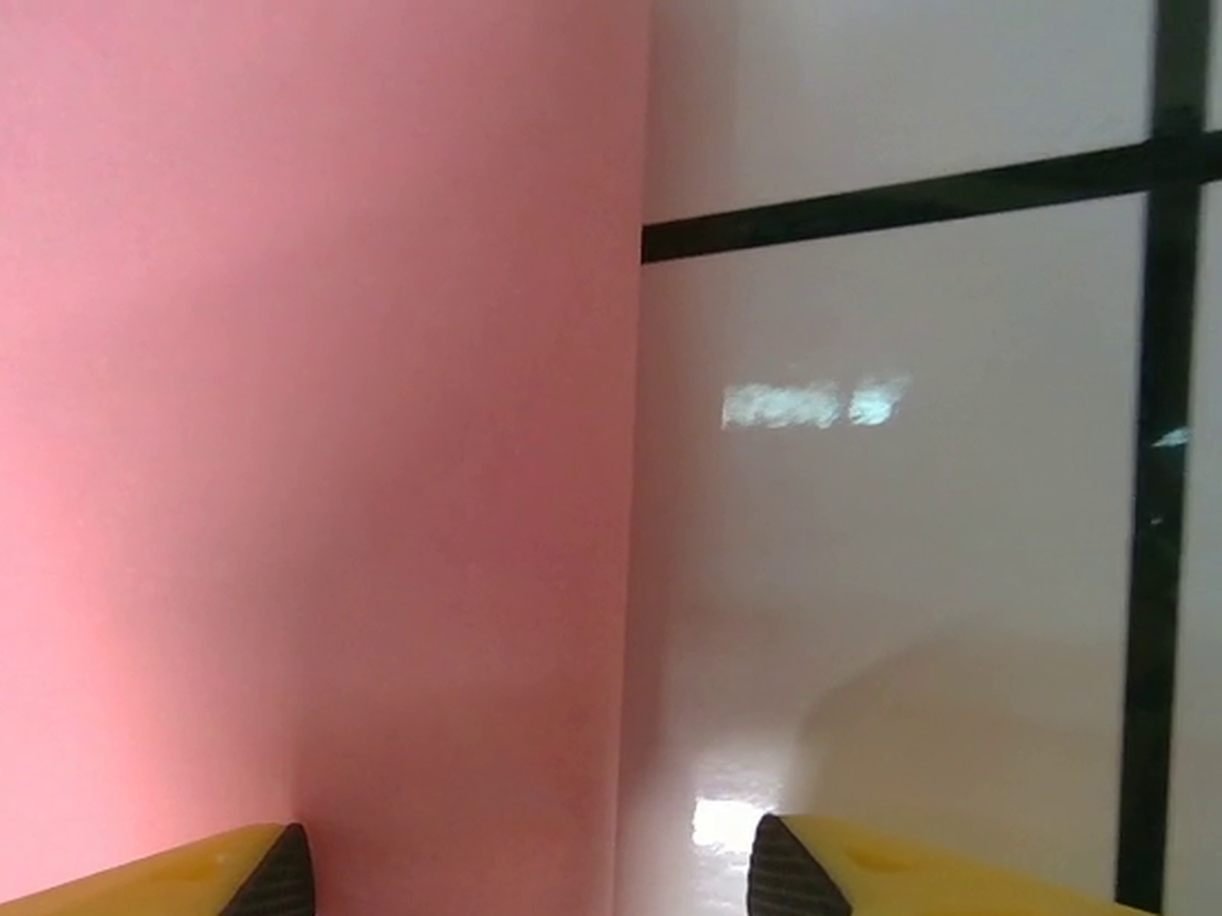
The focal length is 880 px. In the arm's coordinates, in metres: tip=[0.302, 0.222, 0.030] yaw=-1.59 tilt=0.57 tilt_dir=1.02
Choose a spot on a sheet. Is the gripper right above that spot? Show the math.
Sheet: at (202, 444)
Spot straight below the gripper: (568, 827)
Gap right in the picture: about -0.047 m
Gap up in the picture: about 0.044 m
Picture right, in the arm's axes = (cos(yaw), sin(yaw)) = (cos(-1.59), sin(-1.59)) = (-0.019, -1.000)
Picture up, in the arm's axes = (-sin(yaw), cos(yaw)) = (1.000, -0.019)
Move = gap right * picture right + gap up * picture up = -0.047 * (-0.019, -1.000) + 0.044 * (1.000, -0.019) = (0.045, 0.046) m
Target = tip + move = (0.302, 0.222) + (0.045, 0.046) = (0.347, 0.268) m
Distance to move = sqrt(0.045^2 + 0.046^2) = 0.064 m
Lined up (within 0.02 m)? 0.064 >= 0.02, so no
